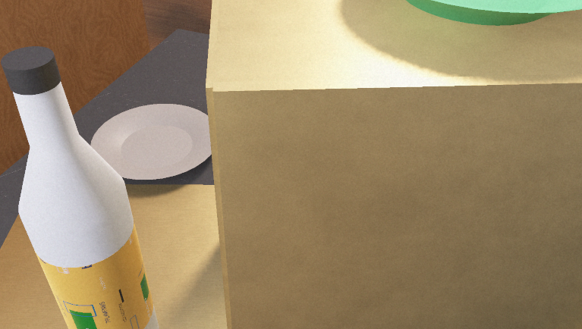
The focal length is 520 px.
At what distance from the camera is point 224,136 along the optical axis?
251mm

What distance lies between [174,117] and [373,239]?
528 millimetres

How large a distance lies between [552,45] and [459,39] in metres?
0.05

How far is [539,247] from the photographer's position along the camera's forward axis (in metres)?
0.33

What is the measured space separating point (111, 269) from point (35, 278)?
0.21m

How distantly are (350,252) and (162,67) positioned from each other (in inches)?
26.94

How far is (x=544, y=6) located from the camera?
30.8 cm

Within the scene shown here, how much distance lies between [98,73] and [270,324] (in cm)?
74.0

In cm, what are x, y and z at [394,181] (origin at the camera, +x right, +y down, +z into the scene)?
(5.5, 0.9, 28.0)

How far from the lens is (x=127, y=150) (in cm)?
72.2

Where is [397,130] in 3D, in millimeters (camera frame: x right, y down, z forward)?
(52, -17, 258)

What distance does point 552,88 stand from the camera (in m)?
0.25

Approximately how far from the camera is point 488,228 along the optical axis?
0.31m

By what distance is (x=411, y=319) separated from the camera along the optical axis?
1.200 ft

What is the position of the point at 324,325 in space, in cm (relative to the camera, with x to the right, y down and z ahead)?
(2.3, 11.1, 36.2)

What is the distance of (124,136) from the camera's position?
744 millimetres

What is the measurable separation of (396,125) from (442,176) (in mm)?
46

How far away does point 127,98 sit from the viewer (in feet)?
2.73
